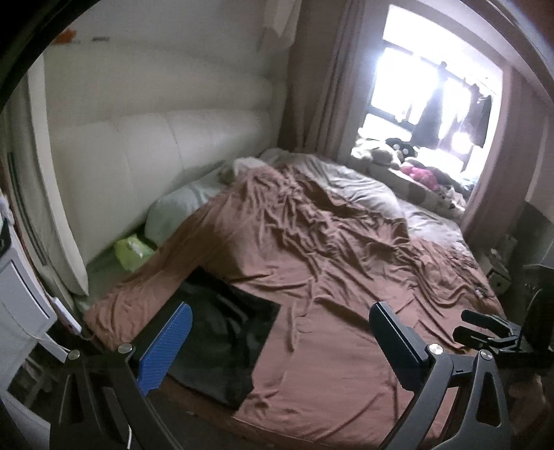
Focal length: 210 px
What's the depth to point (386, 139) in centimeters? -> 181.4
What is the Euclidean distance between point (438, 210) and point (386, 139) in centimeters? -> 91.0
camera to point (371, 267) distance pls
(Unit: centimeters) -> 74.0
From this vantage point, how far off is point (119, 210) in centimeters? -> 46.9
How much distance separates the camera from point (168, 113) in centimeters? -> 55.7
Checking: how far is point (267, 122) from my camera right now in centimeters? -> 130.1
Tell me the distance from the camera to point (438, 210). (Unit: centimeters) -> 143.7
